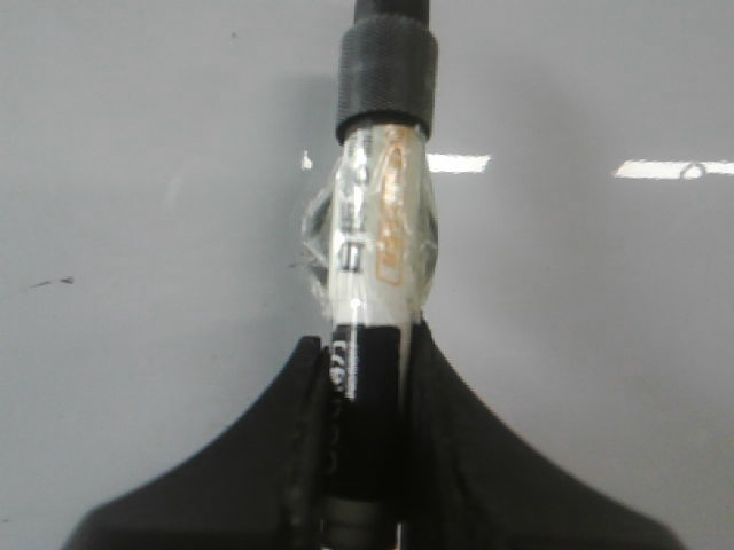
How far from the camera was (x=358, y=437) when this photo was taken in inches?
4.08

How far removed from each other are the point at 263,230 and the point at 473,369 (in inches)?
2.89

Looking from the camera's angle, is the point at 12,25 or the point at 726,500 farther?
the point at 726,500

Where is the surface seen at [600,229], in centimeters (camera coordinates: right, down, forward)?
(7.0, -0.6, 17.0)

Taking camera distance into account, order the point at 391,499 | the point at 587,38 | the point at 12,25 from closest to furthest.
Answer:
the point at 391,499 → the point at 12,25 → the point at 587,38

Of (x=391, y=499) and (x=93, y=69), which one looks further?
(x=93, y=69)

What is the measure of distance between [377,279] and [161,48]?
8.8 centimetres

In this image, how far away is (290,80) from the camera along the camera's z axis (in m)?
0.15

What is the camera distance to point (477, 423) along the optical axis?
0.09 meters

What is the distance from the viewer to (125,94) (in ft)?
0.48

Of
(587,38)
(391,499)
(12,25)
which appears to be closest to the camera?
(391,499)

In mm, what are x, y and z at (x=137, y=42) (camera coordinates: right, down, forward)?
(-59, -53, 145)

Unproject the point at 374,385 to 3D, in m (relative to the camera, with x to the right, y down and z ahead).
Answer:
(0.001, 0.025, 0.105)

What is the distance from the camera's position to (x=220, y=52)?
148 mm

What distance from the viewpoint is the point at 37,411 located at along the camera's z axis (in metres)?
0.15

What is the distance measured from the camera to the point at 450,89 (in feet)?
0.52

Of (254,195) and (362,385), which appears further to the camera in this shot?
(254,195)

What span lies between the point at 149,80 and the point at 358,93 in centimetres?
6.5

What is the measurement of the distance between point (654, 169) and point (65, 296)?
6.71 inches

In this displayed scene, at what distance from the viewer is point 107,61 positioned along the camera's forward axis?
0.14m

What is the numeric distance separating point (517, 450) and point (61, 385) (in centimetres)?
12.3

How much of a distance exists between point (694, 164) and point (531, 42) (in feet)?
0.21

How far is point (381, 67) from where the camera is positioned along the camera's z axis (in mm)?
112
